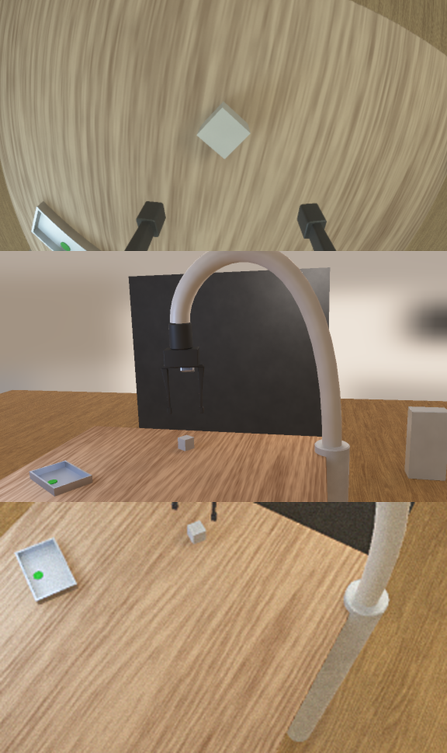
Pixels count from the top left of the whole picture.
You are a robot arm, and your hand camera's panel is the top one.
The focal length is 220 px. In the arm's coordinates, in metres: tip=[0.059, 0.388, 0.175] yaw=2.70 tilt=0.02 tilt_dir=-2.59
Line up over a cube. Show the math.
Cube: pixel (224, 130)
Spot straight below the gripper: (231, 145)
Gap right in the picture ≈ -0.006 m
Gap up in the picture ≈ 0.025 m
Picture right, in the arm's axes = (cos(yaw), sin(yaw)) = (cos(2.70), sin(2.70)) = (-0.904, 0.427)
Picture up, in the arm's axes = (-sin(yaw), cos(yaw)) = (-0.427, -0.904)
Move = gap right * picture right + gap up * picture up = -0.006 * (-0.904, 0.427) + 0.025 * (-0.427, -0.904) = (-0.005, -0.025) m
Target = tip + move = (0.059, 0.388) + (-0.005, -0.025) = (0.054, 0.363) m
Length of the move = sqrt((-0.005)^2 + (-0.025)^2) = 0.025 m
Lined up to begin with (within 0.02 m)? 0.025 >= 0.02, so no
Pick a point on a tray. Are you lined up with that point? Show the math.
Tray: pixel (57, 238)
Spot straight below the gripper: (231, 145)
Gap right in the picture ≈ -0.297 m
Gap up in the picture ≈ -0.180 m
Picture right, in the arm's axes = (cos(yaw), sin(yaw)) = (cos(2.70), sin(2.70)) = (-0.904, 0.427)
Picture up, in the arm's axes = (-sin(yaw), cos(yaw)) = (-0.427, -0.904)
Move = gap right * picture right + gap up * picture up = -0.297 * (-0.904, 0.427) + (-0.180) * (-0.427, -0.904) = (0.345, 0.036) m
Target = tip + move = (0.059, 0.388) + (0.345, 0.036) = (0.404, 0.424) m
Length of the move = sqrt(0.345^2 + 0.036^2) = 0.347 m
Lined up (within 0.02 m)? 0.347 >= 0.02, so no
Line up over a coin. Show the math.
Coin: pixel (65, 246)
Spot straight below the gripper: (231, 145)
Gap right in the picture ≈ -0.282 m
Gap up in the picture ≈ -0.193 m
Picture right, in the arm's axes = (cos(yaw), sin(yaw)) = (cos(2.70), sin(2.70)) = (-0.904, 0.427)
Picture up, in the arm's axes = (-sin(yaw), cos(yaw)) = (-0.427, -0.904)
Move = gap right * picture right + gap up * picture up = -0.282 * (-0.904, 0.427) + (-0.193) * (-0.427, -0.904) = (0.337, 0.054) m
Target = tip + move = (0.059, 0.388) + (0.337, 0.054) = (0.396, 0.442) m
Length of the move = sqrt(0.337^2 + 0.054^2) = 0.341 m
Lined up to begin with (within 0.02 m)? 0.341 >= 0.02, so no
